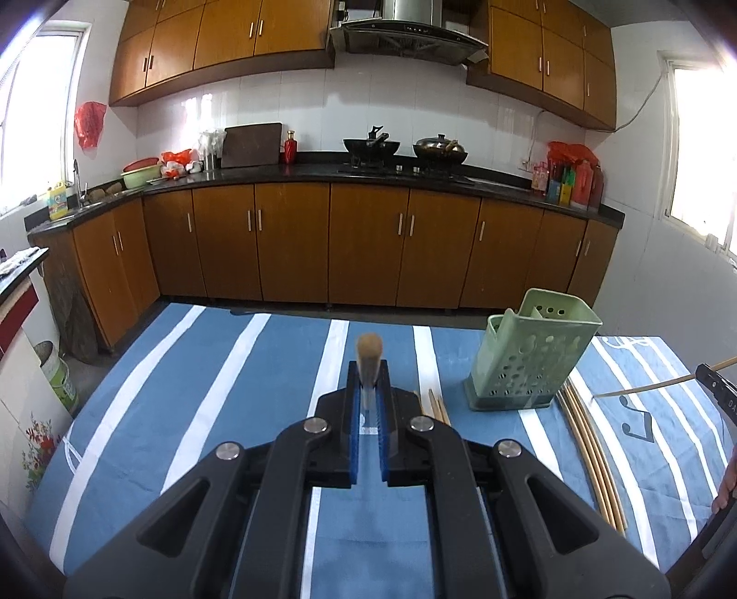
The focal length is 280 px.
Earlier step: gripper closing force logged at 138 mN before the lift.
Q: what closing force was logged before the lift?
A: The logged closing force was 138 mN.
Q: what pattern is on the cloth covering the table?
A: It has wide stripes.
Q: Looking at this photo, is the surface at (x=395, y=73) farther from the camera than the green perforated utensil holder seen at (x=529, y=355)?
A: yes
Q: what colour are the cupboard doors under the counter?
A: The cupboard doors are brown.
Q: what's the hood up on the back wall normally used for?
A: Extracting cooking smoke and steam
